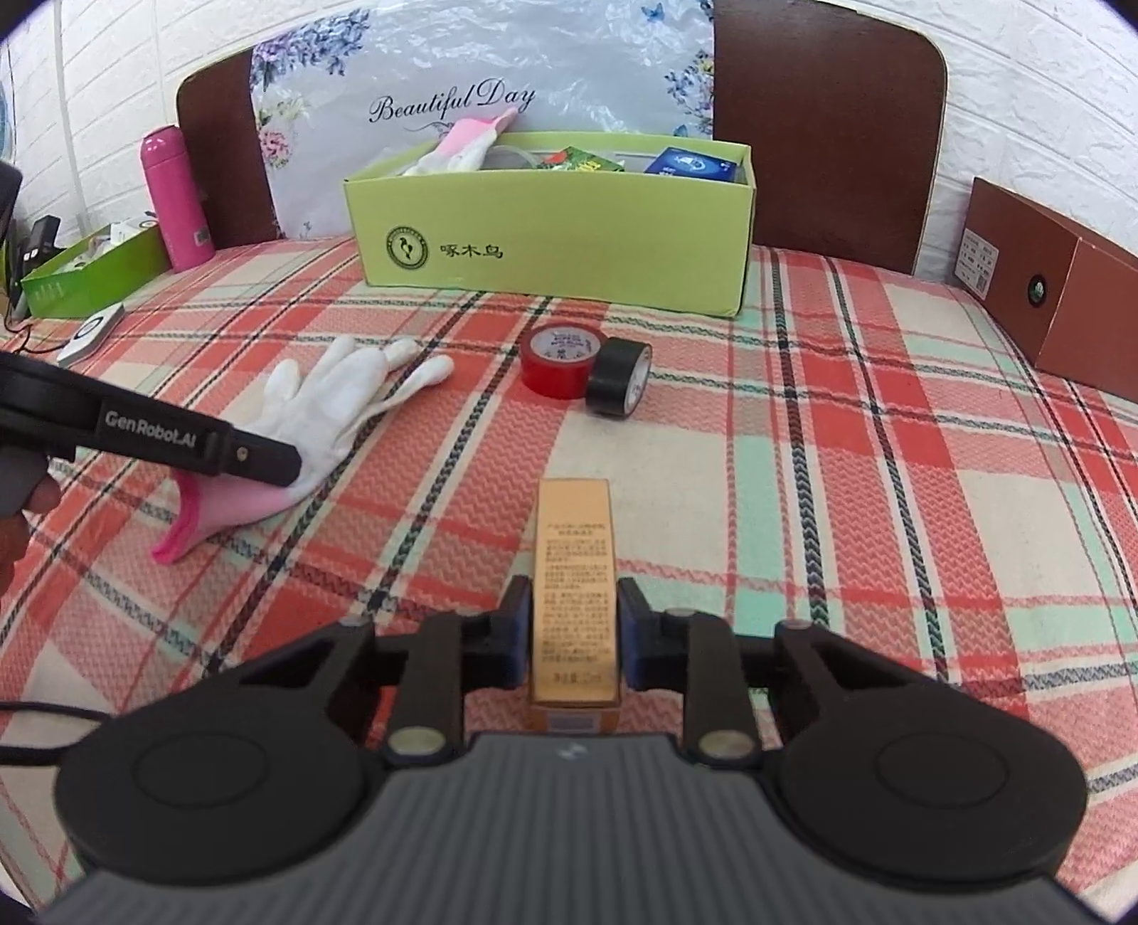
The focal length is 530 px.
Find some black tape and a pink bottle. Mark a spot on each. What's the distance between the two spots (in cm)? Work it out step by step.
Black tape: pixel (618, 377), depth ≈ 23.7 cm
Pink bottle: pixel (179, 213), depth ≈ 47.0 cm
Difference in the image plane ≈ 57.5 cm
Depth difference = 47.0 − 23.7 = 23.3 cm
Total distance = √(difference in the image plane² + depth difference²) = √(57.5² + 23.3²) = 62.0 cm
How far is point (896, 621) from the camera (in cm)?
16.3
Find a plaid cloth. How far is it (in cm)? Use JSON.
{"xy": [879, 473], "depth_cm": 22.1}
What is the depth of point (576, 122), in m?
0.40
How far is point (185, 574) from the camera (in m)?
0.18
